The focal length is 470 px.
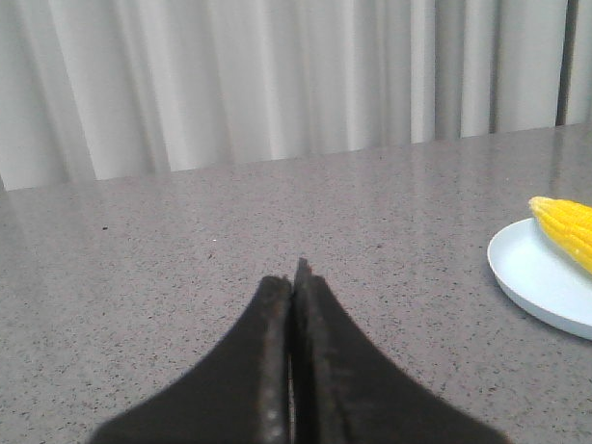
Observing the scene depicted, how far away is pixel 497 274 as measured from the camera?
390 mm

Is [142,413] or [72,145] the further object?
[72,145]

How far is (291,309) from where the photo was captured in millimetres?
114

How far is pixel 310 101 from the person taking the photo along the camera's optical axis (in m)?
0.792

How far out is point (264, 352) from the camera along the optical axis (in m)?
0.082

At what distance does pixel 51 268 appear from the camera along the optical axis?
53.0 centimetres

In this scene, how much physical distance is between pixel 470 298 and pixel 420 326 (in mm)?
58

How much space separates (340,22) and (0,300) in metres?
0.587

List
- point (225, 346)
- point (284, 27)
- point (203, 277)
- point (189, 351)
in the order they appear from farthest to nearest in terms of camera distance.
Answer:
point (284, 27) > point (203, 277) > point (189, 351) > point (225, 346)

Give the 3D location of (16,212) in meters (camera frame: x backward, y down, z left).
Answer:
(-0.704, -0.015, 0.412)

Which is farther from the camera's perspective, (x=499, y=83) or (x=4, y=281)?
(x=499, y=83)

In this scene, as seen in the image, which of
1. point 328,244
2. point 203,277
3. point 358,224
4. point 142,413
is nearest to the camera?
point 142,413

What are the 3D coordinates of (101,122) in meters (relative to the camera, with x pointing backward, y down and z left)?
(-0.768, -0.162, 0.316)

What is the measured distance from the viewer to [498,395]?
0.308 m

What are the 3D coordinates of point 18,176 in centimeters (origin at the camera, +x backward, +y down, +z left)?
(-80.3, -7.7, 46.9)

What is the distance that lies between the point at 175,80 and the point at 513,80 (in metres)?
0.555

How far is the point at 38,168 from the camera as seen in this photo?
80.8 centimetres

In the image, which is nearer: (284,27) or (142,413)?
(142,413)

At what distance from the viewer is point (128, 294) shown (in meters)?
0.465

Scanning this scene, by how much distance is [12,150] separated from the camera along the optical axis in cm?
78.4

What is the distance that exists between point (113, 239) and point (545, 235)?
0.480 m

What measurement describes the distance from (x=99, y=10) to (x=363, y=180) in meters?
0.474

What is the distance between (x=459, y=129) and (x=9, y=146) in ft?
2.488
